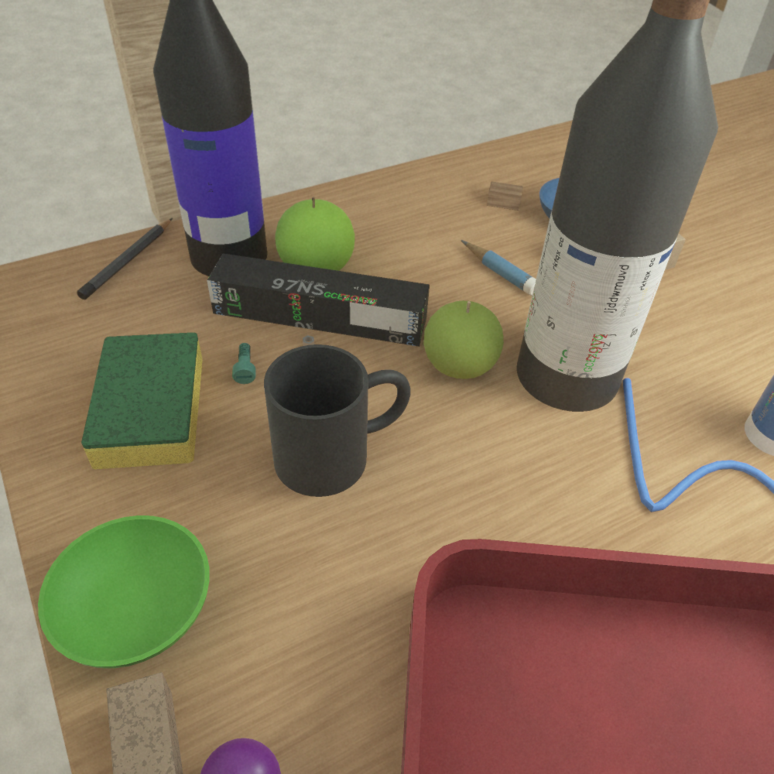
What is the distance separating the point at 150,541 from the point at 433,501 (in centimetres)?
19.8

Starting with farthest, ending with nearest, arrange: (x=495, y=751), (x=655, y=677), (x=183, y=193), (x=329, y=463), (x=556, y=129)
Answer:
(x=556, y=129) > (x=183, y=193) > (x=329, y=463) > (x=655, y=677) > (x=495, y=751)

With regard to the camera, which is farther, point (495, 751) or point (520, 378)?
point (520, 378)

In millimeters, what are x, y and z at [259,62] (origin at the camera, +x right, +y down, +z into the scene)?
(-476, -1215, 2734)

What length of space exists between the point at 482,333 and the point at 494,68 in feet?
8.201

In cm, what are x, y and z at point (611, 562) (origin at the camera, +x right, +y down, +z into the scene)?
(13.9, 10.8, 45.2)

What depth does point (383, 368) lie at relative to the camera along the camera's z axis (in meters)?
0.626

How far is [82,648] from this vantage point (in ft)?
1.433

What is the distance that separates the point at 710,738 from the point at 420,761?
16.9cm

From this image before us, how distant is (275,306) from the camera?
0.645 m

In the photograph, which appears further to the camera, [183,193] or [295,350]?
[183,193]

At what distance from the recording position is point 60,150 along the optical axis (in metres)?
2.245

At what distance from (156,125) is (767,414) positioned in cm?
162.6

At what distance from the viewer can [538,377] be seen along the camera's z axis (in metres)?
0.593

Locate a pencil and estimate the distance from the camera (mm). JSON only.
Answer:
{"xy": [121, 260], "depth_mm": 703}

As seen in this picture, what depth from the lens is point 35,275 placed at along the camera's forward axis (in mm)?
697

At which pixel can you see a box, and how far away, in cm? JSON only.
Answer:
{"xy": [319, 299], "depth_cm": 62.9}

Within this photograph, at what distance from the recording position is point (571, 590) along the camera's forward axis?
48.0 cm

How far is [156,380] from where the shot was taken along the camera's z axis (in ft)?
1.855
